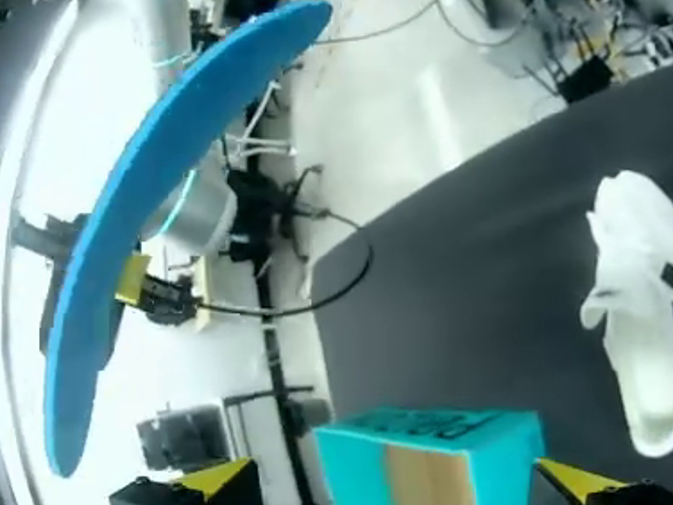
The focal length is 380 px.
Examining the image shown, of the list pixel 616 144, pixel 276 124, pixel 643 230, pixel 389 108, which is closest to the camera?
pixel 643 230

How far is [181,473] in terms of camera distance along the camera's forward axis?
221.6 cm

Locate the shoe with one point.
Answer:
(648, 314)

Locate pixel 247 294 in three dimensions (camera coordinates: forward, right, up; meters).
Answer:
(3.236, -0.778, -0.345)

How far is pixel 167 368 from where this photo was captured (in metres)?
2.722

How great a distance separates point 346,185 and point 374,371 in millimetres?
1680

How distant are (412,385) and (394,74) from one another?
5.858ft

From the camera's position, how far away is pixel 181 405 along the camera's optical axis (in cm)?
265.6

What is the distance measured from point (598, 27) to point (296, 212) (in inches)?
83.42

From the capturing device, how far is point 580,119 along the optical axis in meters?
0.388

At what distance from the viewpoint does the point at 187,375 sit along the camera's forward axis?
9.124 ft

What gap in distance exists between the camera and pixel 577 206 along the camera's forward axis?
39.6cm

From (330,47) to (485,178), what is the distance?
8.420 feet

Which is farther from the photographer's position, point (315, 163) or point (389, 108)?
point (315, 163)

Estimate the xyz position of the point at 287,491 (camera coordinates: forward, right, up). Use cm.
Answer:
(281.7, -50.9, -204.5)

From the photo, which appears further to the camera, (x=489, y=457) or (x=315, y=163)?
(x=315, y=163)

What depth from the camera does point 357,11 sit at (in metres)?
2.319

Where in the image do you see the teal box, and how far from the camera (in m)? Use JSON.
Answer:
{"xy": [434, 502], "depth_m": 0.582}

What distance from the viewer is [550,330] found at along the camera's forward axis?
0.422m
